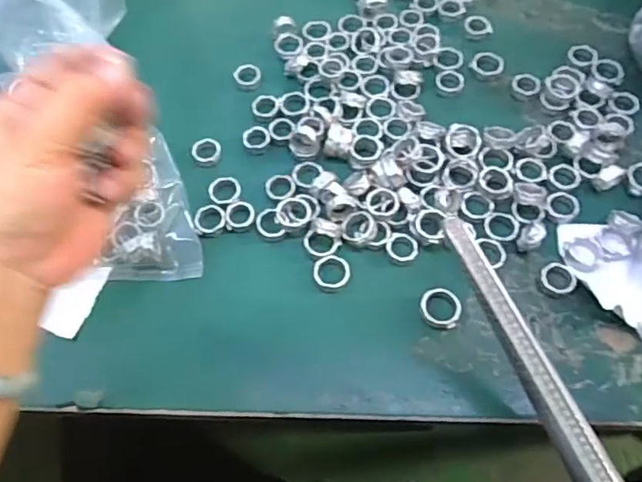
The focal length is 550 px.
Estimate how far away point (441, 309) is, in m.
0.342
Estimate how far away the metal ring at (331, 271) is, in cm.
36.0
